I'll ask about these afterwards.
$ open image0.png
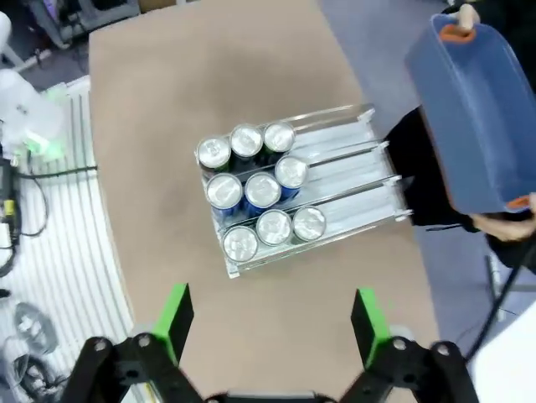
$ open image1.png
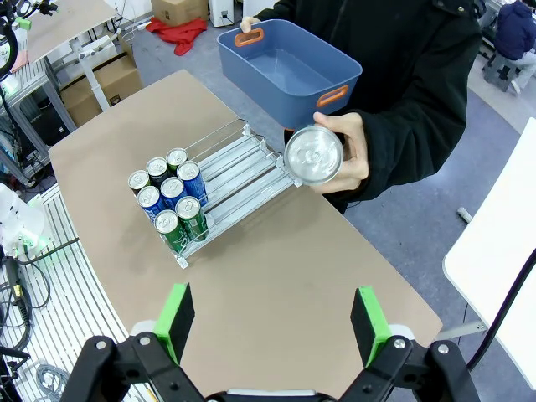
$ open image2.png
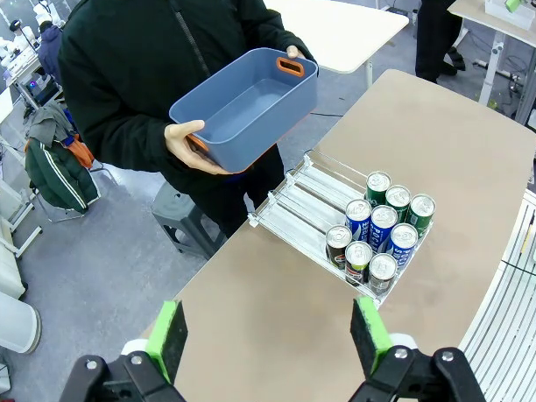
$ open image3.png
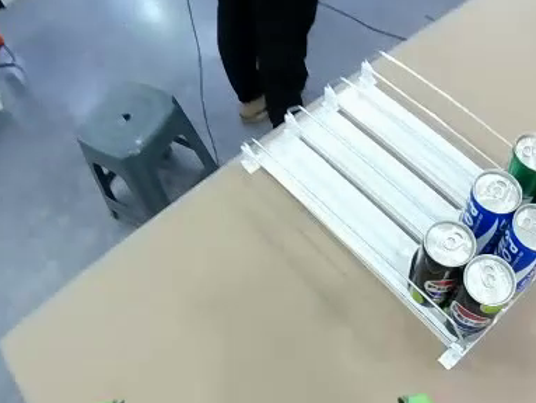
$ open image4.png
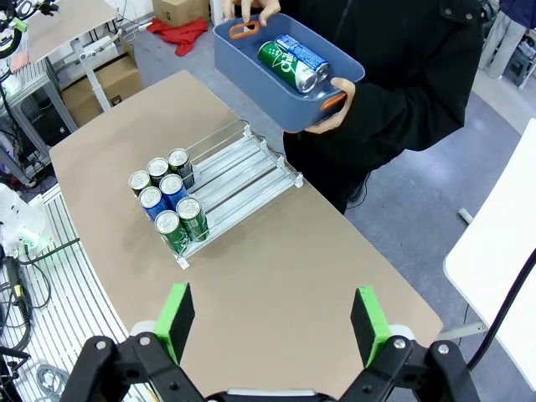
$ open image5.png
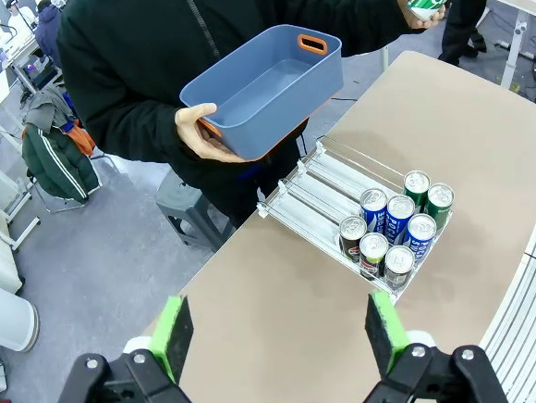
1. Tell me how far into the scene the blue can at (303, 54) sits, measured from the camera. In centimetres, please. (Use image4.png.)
55.8 centimeters
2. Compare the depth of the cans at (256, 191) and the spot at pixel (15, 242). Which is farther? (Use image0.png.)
the spot at pixel (15, 242)
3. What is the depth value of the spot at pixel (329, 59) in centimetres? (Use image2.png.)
112.8 centimeters
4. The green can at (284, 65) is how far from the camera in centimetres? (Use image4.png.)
55.9 centimeters
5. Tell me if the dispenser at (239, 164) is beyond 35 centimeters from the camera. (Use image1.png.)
yes
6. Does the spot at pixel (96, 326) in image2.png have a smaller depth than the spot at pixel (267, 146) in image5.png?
no
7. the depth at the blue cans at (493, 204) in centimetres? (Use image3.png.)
46.0 centimeters
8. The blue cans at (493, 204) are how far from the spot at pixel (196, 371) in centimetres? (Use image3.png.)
37.1 centimeters
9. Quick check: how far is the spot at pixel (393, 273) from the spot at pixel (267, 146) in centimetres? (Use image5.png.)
31.1 centimeters
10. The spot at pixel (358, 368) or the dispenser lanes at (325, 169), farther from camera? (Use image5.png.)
the dispenser lanes at (325, 169)
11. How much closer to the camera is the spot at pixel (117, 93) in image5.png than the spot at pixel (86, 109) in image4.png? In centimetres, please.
111.8 centimeters
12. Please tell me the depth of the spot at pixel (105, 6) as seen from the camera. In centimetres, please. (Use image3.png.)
246.8 centimeters
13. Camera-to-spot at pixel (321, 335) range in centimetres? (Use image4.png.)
61.8 centimeters
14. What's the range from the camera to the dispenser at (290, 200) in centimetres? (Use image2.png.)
81.0 centimeters
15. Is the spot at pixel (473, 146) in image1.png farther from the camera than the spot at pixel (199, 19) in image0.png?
yes
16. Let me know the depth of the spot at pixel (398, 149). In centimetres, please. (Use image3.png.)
67.0 centimeters
